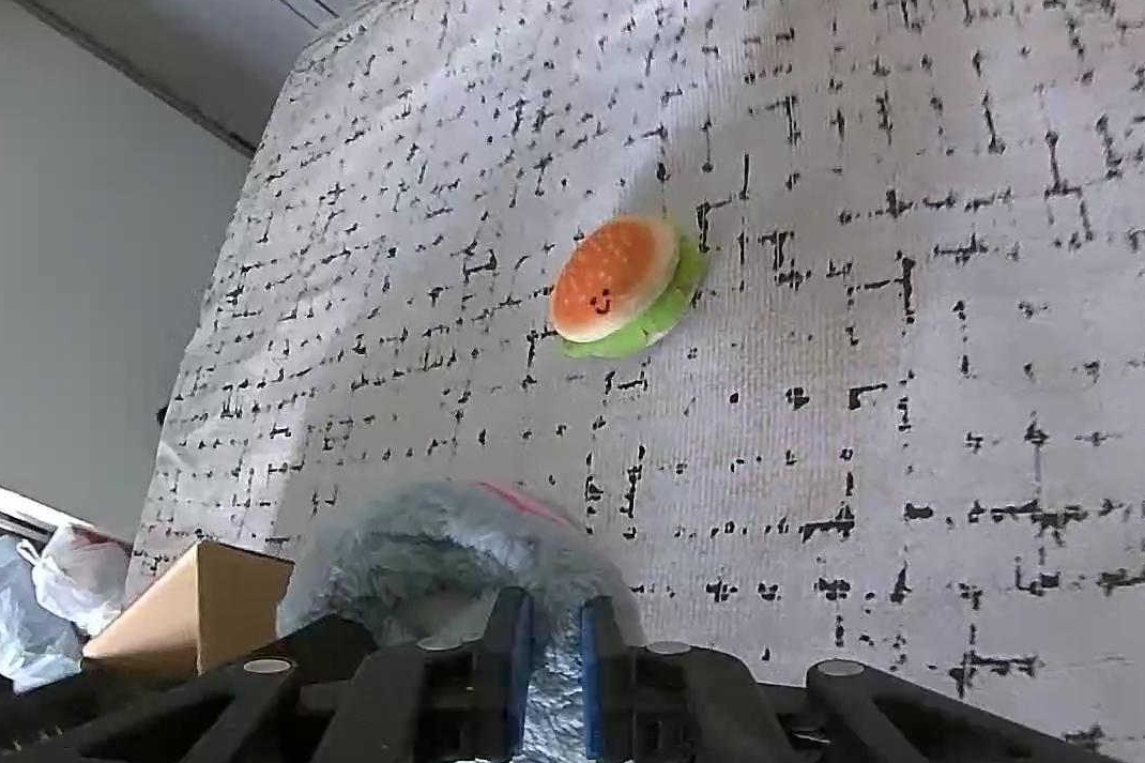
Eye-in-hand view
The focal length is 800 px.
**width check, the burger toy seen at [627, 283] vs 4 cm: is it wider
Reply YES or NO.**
YES.

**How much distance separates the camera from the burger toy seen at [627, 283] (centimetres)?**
28

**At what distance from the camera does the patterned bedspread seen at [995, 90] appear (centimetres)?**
24

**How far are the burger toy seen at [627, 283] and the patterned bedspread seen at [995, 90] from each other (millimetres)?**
159

